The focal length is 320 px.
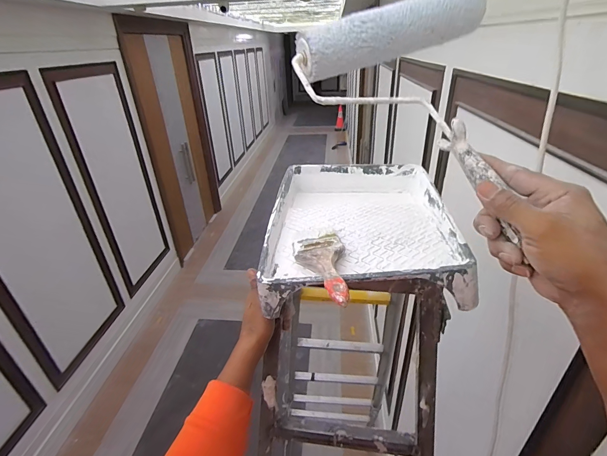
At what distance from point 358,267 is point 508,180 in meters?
0.22

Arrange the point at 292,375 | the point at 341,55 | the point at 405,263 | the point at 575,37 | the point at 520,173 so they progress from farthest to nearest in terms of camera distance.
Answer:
the point at 292,375
the point at 575,37
the point at 405,263
the point at 341,55
the point at 520,173

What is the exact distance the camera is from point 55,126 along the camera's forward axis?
217.8cm

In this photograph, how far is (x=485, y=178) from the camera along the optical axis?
299 millimetres

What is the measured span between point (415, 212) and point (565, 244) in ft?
1.14

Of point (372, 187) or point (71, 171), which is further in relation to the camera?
point (71, 171)

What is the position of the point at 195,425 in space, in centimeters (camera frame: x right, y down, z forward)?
(-14.8, 27.0, 44.2)

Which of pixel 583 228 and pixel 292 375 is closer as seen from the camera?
pixel 583 228

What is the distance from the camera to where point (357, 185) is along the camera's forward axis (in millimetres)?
720

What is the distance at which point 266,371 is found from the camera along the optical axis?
57.9 cm

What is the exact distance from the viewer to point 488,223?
0.30m

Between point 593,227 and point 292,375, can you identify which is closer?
point 593,227

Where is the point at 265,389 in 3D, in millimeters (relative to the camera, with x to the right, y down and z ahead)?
(-69, 295, 592)

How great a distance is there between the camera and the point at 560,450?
0.57m

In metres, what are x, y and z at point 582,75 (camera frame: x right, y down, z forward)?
(0.447, -0.243, 0.515)

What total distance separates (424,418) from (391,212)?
0.35 meters

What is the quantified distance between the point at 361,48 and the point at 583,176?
42.5cm

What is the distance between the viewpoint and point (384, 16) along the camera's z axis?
35.9 cm

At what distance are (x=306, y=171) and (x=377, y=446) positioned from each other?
0.55 m

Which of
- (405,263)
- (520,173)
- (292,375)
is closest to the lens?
(520,173)

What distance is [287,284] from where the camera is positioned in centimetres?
42.9

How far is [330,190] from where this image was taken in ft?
2.38

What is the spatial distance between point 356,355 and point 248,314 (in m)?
2.33
